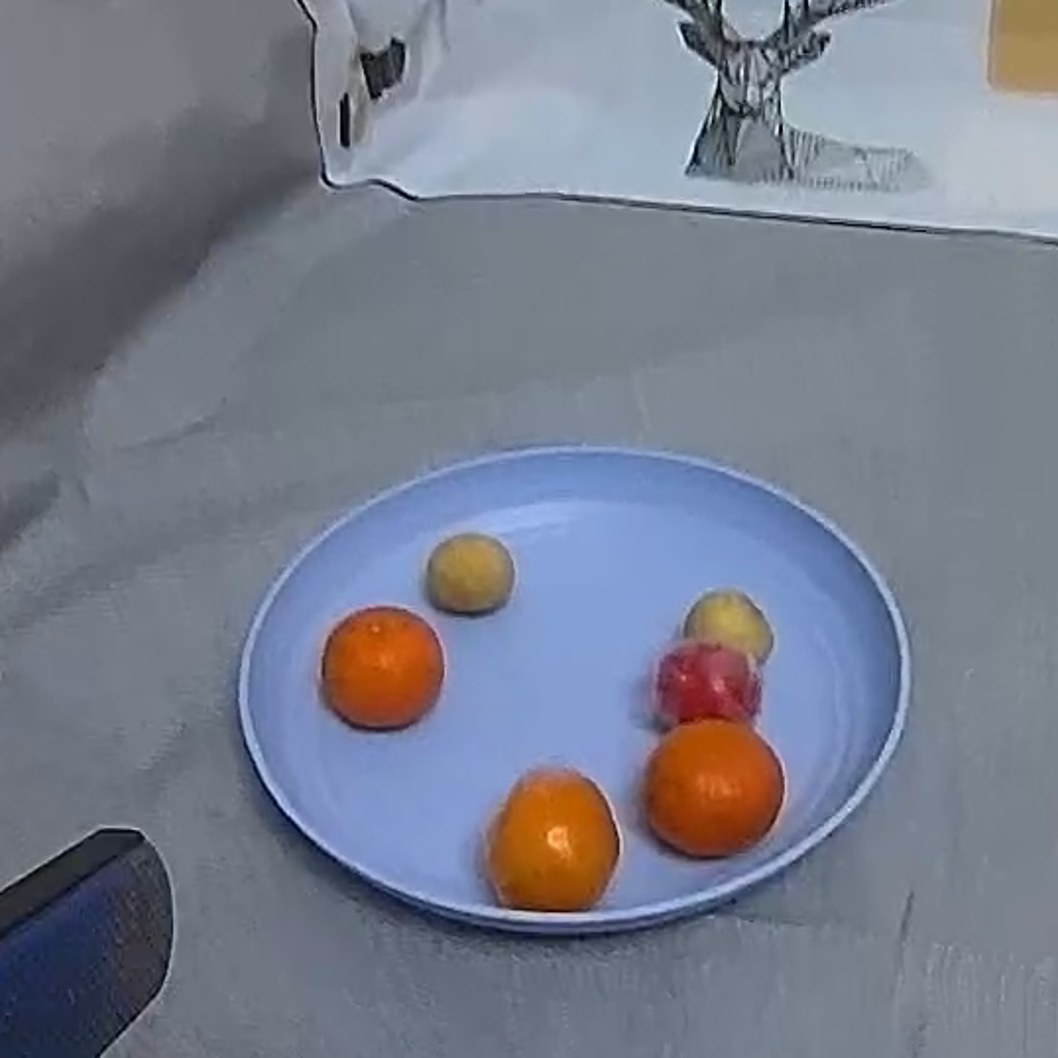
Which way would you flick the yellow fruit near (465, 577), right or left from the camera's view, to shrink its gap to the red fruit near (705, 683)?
Right
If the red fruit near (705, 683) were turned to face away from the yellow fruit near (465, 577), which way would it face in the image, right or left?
Right
